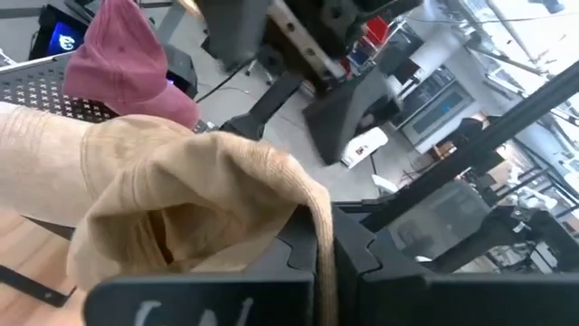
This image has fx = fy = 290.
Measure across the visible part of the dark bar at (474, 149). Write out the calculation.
True size ≈ 4.2 cm
Opposite edges: (469, 141), (482, 159)
Size in pixels = sqrt((482 - 469)^2 + (159 - 141)^2) = 22 px
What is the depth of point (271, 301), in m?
0.04
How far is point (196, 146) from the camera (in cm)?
11.3
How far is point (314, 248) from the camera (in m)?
0.07
